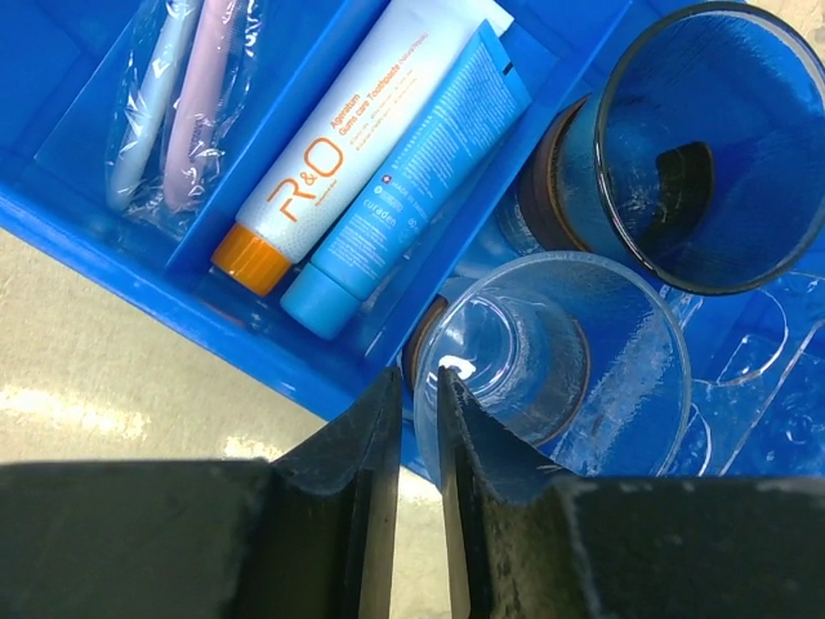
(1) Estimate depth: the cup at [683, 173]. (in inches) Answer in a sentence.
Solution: Along the camera's viewing axis, the cup at [683, 173] is 7.8 in out.
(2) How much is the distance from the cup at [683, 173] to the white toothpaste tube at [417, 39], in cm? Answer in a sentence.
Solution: The segment joining the cup at [683, 173] and the white toothpaste tube at [417, 39] has a length of 12.4 cm.
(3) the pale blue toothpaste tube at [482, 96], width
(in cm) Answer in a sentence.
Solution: The real-world width of the pale blue toothpaste tube at [482, 96] is close to 3.0 cm.
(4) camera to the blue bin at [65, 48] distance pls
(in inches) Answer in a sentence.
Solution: The blue bin at [65, 48] is at a depth of 7.2 in.
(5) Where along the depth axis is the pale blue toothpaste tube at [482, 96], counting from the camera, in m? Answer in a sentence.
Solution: The range from the camera to the pale blue toothpaste tube at [482, 96] is 0.221 m.
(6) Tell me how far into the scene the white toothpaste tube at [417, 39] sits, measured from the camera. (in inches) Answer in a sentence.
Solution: The distance between the lens and the white toothpaste tube at [417, 39] is 8.5 in.
